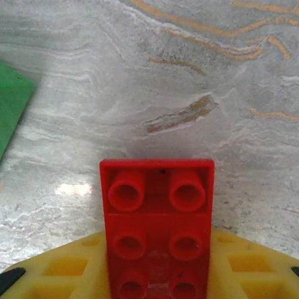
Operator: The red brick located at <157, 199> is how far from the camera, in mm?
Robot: 74 millimeters
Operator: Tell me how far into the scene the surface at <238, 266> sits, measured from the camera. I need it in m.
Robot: 0.069 meters
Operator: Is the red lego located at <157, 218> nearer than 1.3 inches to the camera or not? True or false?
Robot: False
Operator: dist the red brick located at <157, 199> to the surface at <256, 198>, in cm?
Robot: 3.8 centimeters
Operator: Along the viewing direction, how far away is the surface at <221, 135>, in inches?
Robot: 3.2 inches
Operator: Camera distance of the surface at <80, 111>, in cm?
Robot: 8.4 centimeters
